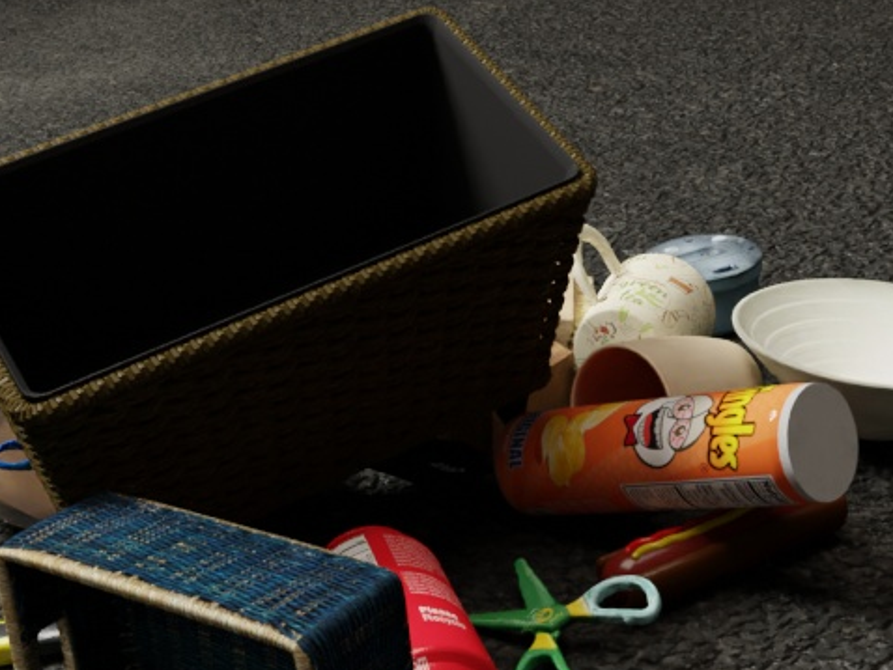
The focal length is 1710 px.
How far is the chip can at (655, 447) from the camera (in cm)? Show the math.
Edge pixels: (495, 465), (859, 440)
Physical size parallel to the image plane ≈ 20.1 cm
Size in the image = √((859 - 495)² + (465 - 440)²) = 365 px
Distance from the camera = focal length · physical size / size in the image = 1710 · 20.1 / 365 = 94.2 cm
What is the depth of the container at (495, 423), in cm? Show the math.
Edge pixels: (458, 450), (572, 351)
Physical size parallel to the image plane ≈ 9.8 cm
Size in the image = √((572 - 458)² + (450 - 351)²) = 151 px
Distance from the camera = focal length · physical size / size in the image = 1710 · 9.8 / 151 = 111.0 cm
